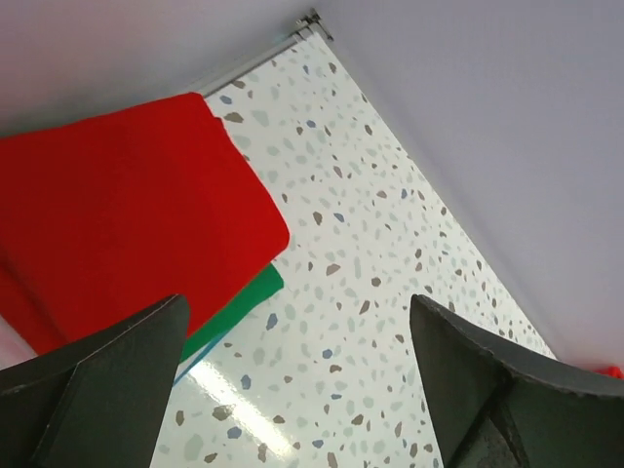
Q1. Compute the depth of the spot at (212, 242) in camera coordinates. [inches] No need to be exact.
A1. 14

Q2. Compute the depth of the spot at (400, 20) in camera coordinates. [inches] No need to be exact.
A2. 22

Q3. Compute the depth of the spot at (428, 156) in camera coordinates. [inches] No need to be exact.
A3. 27

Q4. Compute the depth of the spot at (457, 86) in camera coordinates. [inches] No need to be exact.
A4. 23

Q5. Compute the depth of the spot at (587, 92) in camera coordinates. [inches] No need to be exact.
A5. 19

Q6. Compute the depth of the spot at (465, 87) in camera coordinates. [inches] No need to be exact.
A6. 23

